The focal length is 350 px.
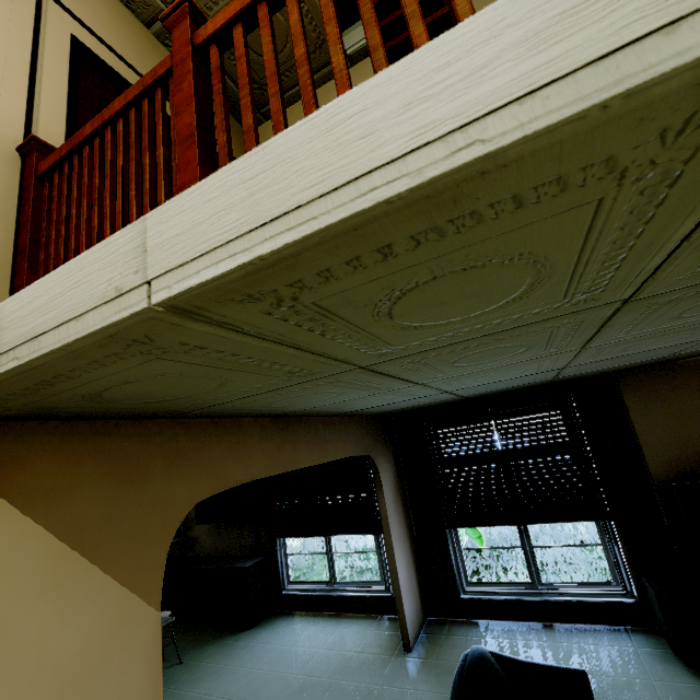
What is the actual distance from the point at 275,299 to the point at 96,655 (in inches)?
72.6

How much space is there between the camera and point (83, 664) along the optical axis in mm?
1445

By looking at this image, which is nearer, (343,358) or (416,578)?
(343,358)

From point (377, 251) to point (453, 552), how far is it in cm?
535

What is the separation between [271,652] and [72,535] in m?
4.48

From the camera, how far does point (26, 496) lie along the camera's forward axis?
142 centimetres

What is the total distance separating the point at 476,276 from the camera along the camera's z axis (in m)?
0.79

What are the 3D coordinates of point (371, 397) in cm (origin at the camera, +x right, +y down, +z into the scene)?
(17, 38, 278)

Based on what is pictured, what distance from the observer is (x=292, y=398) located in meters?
2.14

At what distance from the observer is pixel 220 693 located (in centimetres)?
398

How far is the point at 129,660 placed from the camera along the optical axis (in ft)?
5.23

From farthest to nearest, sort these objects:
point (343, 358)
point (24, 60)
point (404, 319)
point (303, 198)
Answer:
point (24, 60) → point (343, 358) → point (404, 319) → point (303, 198)

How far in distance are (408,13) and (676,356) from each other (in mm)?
4382

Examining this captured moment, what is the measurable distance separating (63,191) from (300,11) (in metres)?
1.21

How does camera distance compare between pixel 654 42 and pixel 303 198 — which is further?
pixel 303 198

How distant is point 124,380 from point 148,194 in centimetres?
65

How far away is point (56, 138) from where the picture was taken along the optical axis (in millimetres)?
1861

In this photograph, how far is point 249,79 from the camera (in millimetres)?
1096

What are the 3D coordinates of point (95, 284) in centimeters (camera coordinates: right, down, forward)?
(-55, -14, 76)

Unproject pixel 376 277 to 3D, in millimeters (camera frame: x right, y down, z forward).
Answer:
(55, -148, 713)

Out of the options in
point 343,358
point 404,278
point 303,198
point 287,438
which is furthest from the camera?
point 287,438

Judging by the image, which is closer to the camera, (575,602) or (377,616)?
(575,602)

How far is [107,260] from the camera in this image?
2.47ft
